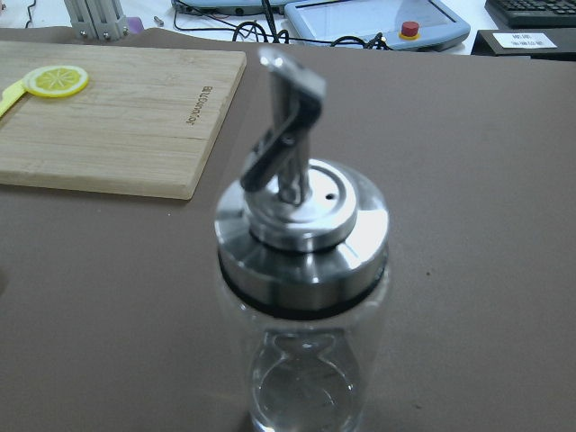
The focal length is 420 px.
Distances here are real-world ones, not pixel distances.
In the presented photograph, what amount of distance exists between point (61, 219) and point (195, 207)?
109mm

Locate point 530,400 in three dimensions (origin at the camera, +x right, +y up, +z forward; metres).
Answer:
(0.138, -0.106, 0.236)

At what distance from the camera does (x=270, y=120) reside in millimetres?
432

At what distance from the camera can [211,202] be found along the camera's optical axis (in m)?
0.353

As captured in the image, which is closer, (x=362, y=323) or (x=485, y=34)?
(x=362, y=323)

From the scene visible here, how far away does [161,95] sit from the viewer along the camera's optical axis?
0.441 metres

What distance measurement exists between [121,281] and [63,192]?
12.3 cm

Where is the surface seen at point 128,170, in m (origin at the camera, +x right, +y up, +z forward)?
(-0.140, 0.038, 0.362)

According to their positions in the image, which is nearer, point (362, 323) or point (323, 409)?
point (362, 323)

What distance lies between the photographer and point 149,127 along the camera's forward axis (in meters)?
0.404

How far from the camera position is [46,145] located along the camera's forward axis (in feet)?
1.275

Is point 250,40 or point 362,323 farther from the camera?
point 250,40

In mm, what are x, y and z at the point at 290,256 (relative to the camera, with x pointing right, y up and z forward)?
(0, -11, 107)

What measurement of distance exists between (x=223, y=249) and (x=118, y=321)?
200 mm

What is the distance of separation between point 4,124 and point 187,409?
35.0 cm

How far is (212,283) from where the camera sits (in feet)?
0.970

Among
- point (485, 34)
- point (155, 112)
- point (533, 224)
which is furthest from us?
point (485, 34)

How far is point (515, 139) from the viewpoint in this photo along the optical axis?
40.1cm

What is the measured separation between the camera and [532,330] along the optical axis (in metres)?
0.265

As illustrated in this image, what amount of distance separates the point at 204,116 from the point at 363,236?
1.096ft

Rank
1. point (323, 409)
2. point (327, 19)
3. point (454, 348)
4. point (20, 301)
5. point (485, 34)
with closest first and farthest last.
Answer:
1. point (323, 409)
2. point (454, 348)
3. point (20, 301)
4. point (485, 34)
5. point (327, 19)

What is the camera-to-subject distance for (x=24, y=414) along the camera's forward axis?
9.23 inches

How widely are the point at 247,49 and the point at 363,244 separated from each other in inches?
19.00
